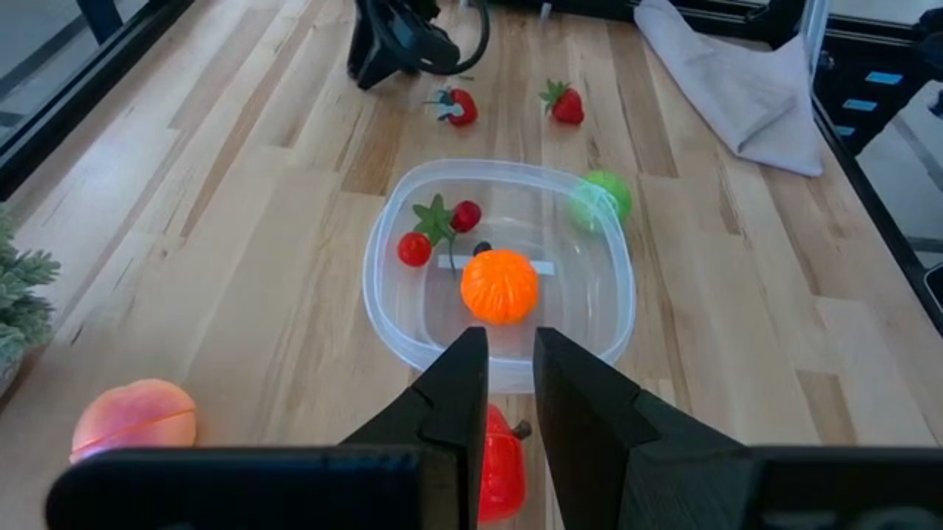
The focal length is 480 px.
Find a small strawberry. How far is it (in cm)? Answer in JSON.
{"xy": [565, 102], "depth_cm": 46.4}
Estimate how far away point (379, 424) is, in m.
0.06
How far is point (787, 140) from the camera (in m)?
0.49
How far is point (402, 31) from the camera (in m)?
0.42
